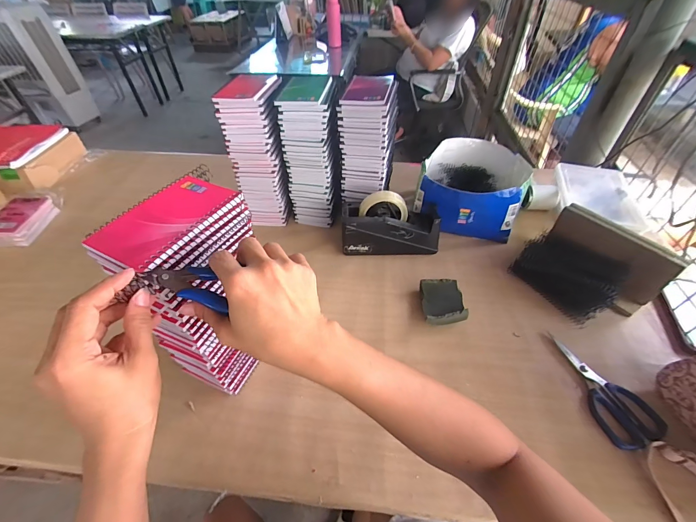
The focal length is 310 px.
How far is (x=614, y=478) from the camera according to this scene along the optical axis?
0.414 m

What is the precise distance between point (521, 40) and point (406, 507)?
80.93 inches

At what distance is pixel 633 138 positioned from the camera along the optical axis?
2.881 feet

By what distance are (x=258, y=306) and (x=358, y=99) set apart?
47.7cm

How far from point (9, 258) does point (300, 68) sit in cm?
214.0

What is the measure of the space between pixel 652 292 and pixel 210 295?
0.754 metres

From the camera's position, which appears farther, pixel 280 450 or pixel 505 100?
pixel 505 100

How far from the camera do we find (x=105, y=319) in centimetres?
26.8

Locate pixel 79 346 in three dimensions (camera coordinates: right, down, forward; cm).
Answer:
(-18.9, 6.0, 22.0)

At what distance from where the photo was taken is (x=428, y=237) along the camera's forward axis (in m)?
0.672

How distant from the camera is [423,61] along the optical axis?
7.743ft

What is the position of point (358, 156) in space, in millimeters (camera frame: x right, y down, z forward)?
(21, -217, 650)

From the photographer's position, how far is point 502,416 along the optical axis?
1.543ft

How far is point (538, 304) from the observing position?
608 millimetres

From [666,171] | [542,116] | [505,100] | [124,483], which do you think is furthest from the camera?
[505,100]

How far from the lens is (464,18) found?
2.144 metres

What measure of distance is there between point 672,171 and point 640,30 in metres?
0.363

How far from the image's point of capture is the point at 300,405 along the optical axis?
19.09 inches

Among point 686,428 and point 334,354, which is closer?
point 334,354

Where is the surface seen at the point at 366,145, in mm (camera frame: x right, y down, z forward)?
(37, -233, 631)

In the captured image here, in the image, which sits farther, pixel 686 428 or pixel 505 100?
pixel 505 100

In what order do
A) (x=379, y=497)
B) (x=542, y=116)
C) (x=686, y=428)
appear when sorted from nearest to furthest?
(x=379, y=497), (x=686, y=428), (x=542, y=116)

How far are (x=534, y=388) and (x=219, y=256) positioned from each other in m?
0.512
